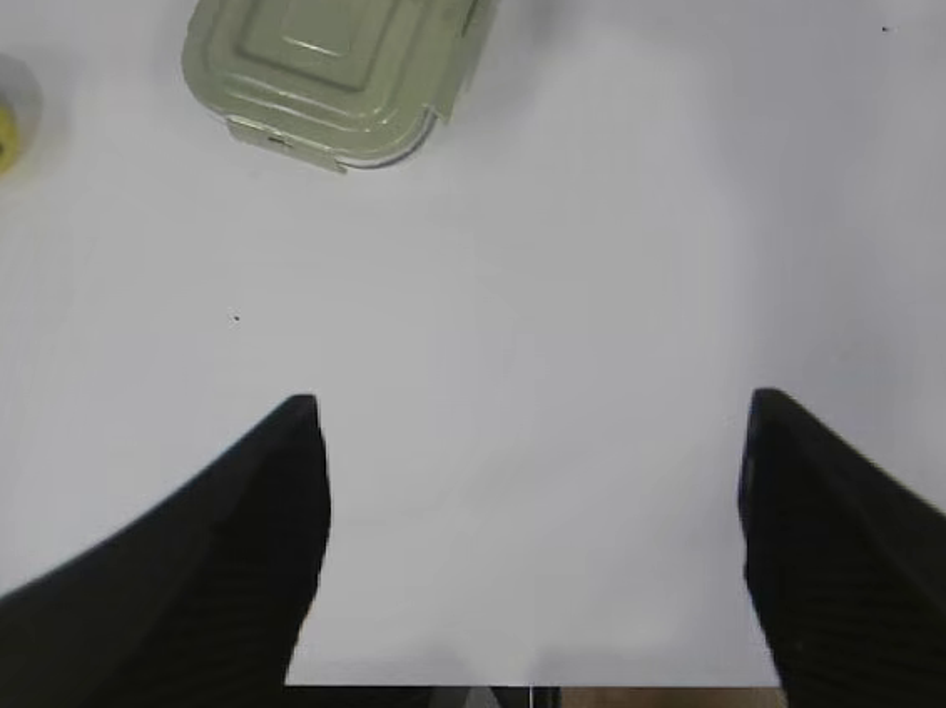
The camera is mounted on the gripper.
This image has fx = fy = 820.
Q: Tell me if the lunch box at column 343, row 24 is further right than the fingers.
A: nope
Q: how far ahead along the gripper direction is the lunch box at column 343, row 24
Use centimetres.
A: roughly 23 centimetres
